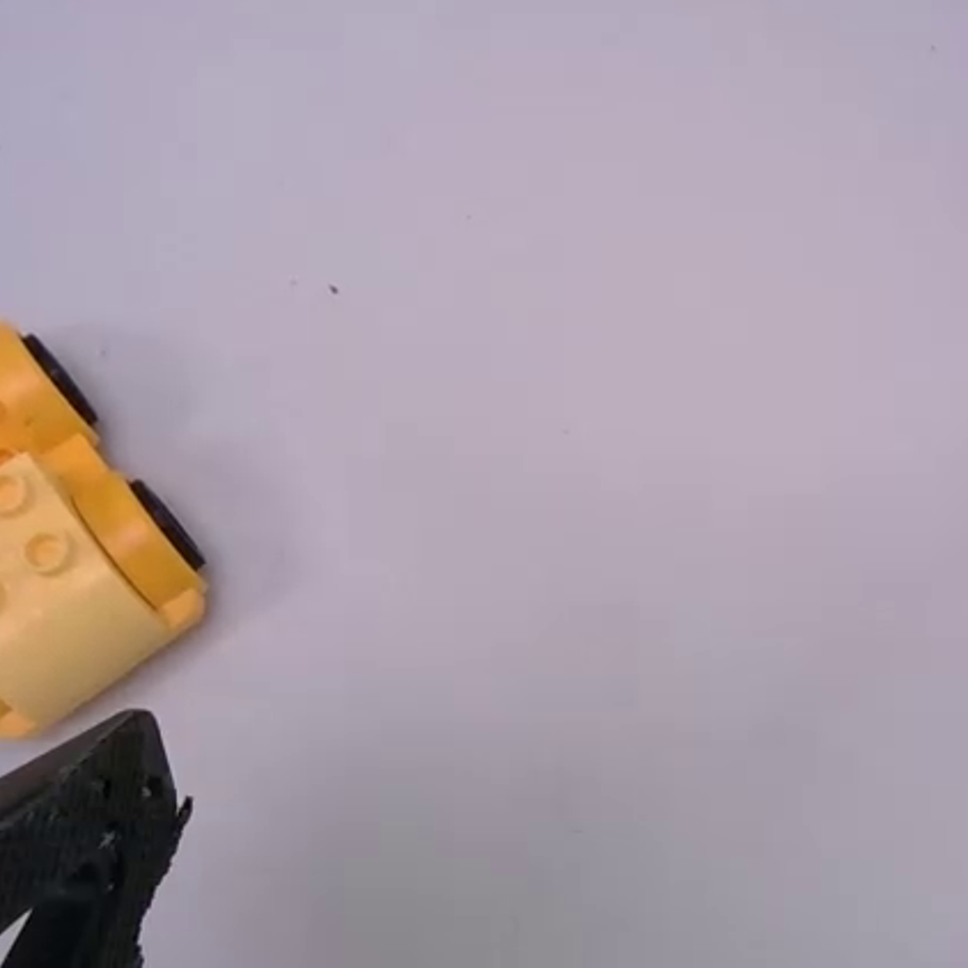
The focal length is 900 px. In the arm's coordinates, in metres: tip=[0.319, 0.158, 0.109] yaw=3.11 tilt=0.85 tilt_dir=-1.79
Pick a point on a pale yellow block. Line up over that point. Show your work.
Pale yellow block: at (1, 560)
Going straight down, the gripper lands at: (494, 773)
Error right in the picture: about -0.107 m
Error up in the picture: about 0.042 m
Picture right, in the arm's axes = (cos(yaw), sin(yaw)) = (cos(3.11), sin(3.11)) = (-1.000, 0.032)
Picture up, in the arm's axes = (-sin(yaw), cos(yaw)) = (-0.032, -1.000)
Move = error right * picture right + error up * picture up = -0.107 * (-1.000, 0.032) + 0.042 * (-0.032, -1.000) = (0.106, -0.045) m
Target = tip + move = (0.319, 0.158) + (0.106, -0.045) = (0.425, 0.113) m
Distance to move = sqrt(0.106^2 + (-0.045)^2) = 0.115 m
Lined up already (within 0.02 m)? 0.115 >= 0.02, so no
